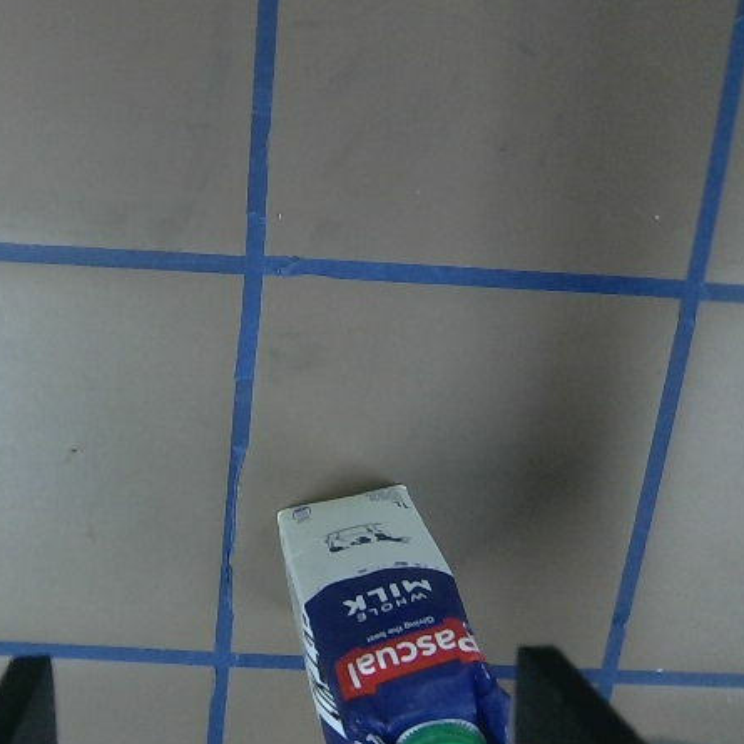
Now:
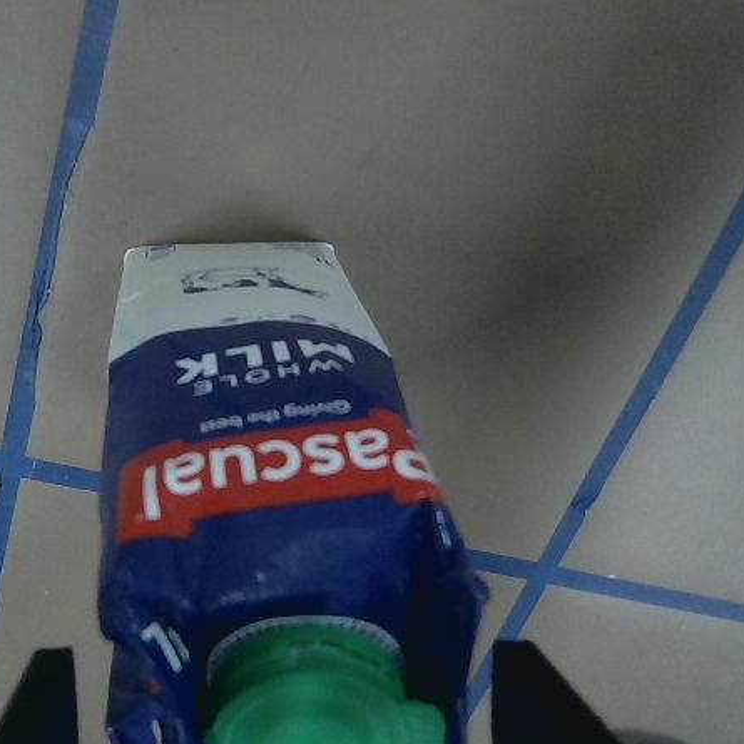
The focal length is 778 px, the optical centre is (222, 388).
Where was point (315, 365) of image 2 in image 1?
[413, 597]
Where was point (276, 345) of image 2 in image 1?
[391, 586]
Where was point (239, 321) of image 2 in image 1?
[368, 571]
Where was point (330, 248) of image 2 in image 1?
[403, 488]
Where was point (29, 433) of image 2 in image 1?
[231, 637]
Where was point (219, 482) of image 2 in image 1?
[383, 666]
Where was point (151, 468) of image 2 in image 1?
[350, 664]
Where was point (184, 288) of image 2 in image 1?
[329, 548]
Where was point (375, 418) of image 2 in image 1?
[446, 623]
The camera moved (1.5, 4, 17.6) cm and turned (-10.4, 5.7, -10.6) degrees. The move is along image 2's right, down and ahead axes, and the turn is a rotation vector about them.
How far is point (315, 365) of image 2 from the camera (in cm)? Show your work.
Same point in image 1: (413, 597)
Lens distortion: small
Without the rotation = (413, 597) rotated by (10.4, -5.7, 10.6) degrees = (301, 472)
Shift in y = 472 - 365 = 107 px
Pixels from centre = 472 - 388 = 84 px
Depth = (focal length * move down - pixels from centre * move ahead) / shift = (778 * 4 - 84 * 17.6) / 107 = (3112 - 1478.4) / 107 = 1633.6 / 107 = 15.3 cm
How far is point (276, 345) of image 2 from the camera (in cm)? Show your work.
Same point in image 1: (391, 586)
Lens distortion: small
Without the rotation = (391, 586) rotated by (10.4, -5.7, 10.6) degrees = (283, 459)
Shift in y = 459 - 345 = 114 px
Pixels from centre = 459 - 388 = 71 px
Depth = (focal length * move down - pixels from centre * move ahead) / shift = (778 * 4 - 71 * 17.6) / 114 = (3112 - 1249.6) / 114 = 1862.4 / 114 = 16.3 cm
